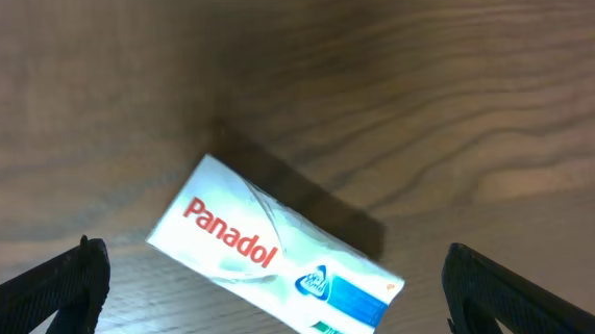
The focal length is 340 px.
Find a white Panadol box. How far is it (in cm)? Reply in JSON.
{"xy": [228, 231], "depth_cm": 15.8}
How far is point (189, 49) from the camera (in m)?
0.189
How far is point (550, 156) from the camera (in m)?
0.219
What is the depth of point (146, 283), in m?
0.181
